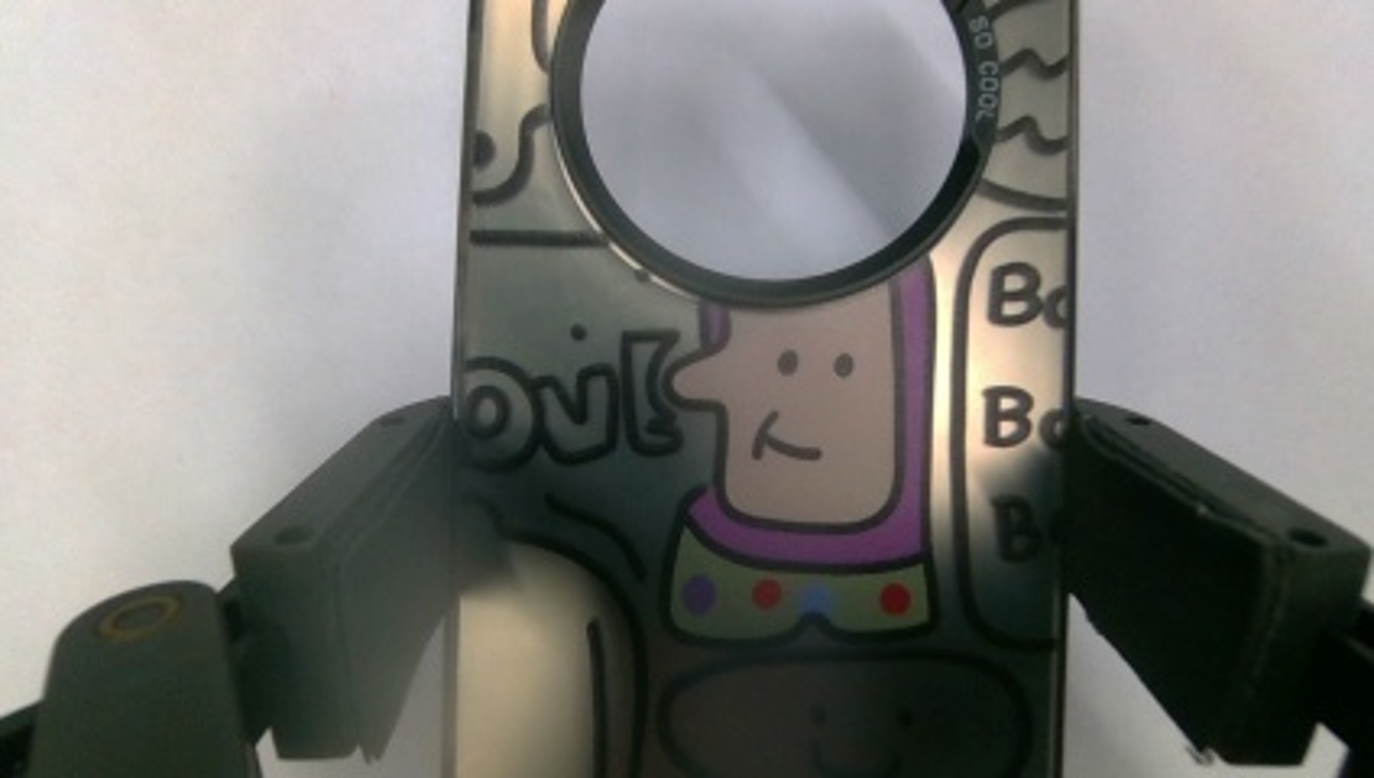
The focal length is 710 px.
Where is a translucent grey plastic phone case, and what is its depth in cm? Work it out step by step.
Position in the image: (759, 478)
Edge pixels: (458, 388), (1067, 388)
Size in the image = 1067 − 458 = 609 px
True size ≈ 6.8 cm
Distance = focal length × true size / size in the image = 710 × 6.8 / 609 = 7.9 cm
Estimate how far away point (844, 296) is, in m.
0.077
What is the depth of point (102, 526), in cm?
12.4
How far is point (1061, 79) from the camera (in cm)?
7.9
